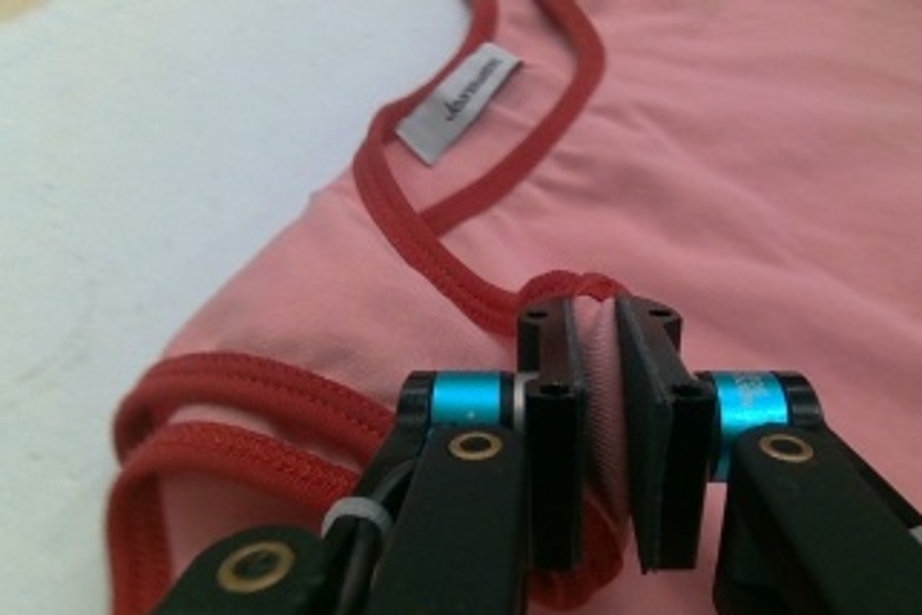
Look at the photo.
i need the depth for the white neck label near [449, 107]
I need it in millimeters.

Roughly 196 millimeters from the viewpoint.

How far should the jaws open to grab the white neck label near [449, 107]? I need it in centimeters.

It's about 1.5 centimeters across.

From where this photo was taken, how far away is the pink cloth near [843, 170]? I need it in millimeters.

Its depth is about 188 millimeters.

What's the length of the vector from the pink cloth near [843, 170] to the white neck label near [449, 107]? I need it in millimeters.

123 millimeters or so.

